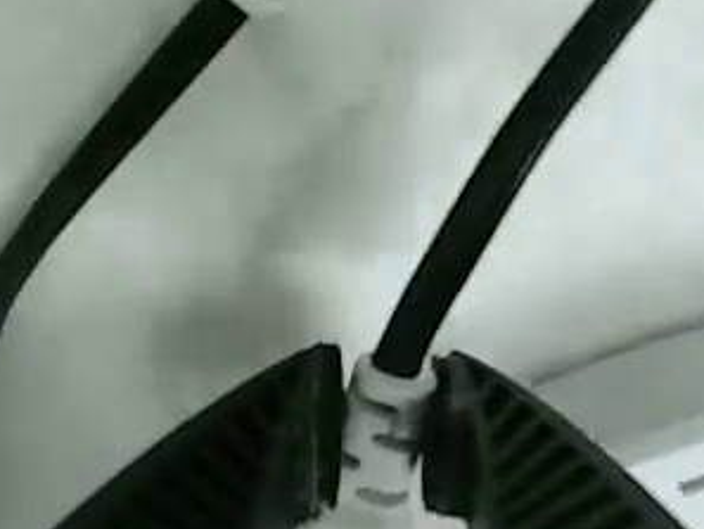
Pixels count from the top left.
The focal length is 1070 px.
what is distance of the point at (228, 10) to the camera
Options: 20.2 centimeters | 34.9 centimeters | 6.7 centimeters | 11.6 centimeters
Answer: 11.6 centimeters
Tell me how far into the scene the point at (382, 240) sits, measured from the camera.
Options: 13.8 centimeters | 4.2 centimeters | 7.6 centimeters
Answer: 13.8 centimeters
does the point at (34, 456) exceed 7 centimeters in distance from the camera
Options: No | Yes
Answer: Yes
